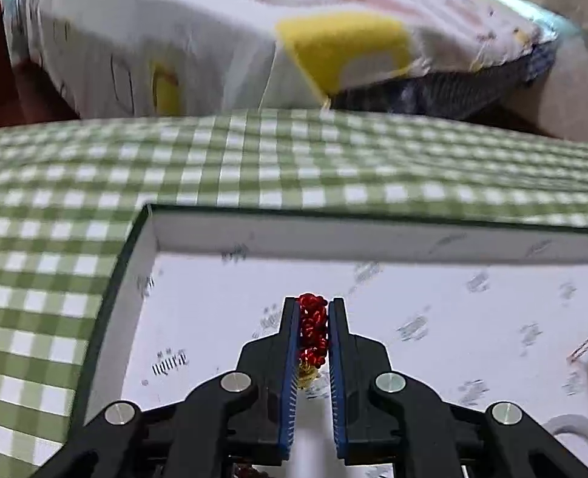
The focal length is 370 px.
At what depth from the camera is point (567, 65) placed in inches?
44.17

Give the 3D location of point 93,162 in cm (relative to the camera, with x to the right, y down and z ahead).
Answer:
(-16.3, -5.9, 26.6)

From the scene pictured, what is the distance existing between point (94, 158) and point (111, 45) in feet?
1.493

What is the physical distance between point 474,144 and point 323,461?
36.5cm

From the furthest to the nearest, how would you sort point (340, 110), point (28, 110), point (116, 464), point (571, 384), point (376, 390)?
point (28, 110) > point (340, 110) > point (571, 384) > point (376, 390) > point (116, 464)

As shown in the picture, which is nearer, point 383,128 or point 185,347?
point 185,347

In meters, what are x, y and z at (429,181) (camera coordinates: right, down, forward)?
(0.100, -0.042, 0.262)

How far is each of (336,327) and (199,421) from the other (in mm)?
47

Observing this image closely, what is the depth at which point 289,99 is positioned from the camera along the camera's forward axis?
0.363 metres

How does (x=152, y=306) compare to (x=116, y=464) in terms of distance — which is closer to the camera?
(x=116, y=464)

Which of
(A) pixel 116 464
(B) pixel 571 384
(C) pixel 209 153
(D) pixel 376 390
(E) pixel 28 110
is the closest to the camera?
(A) pixel 116 464

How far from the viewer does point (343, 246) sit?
0.212m

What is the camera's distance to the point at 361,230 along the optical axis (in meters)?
0.205

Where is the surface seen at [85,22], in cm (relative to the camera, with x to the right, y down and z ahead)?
(-47.9, -47.3, 64.0)

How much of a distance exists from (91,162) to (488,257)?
30.3 centimetres

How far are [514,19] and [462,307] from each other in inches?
49.76

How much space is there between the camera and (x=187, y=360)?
16.9cm

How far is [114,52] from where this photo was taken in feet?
1.879

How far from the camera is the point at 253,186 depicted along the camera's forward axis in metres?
0.260

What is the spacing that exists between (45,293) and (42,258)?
2.9cm

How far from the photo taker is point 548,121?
4.324ft

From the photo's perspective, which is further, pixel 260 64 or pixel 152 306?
pixel 260 64

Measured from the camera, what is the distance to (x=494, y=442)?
0.178 feet
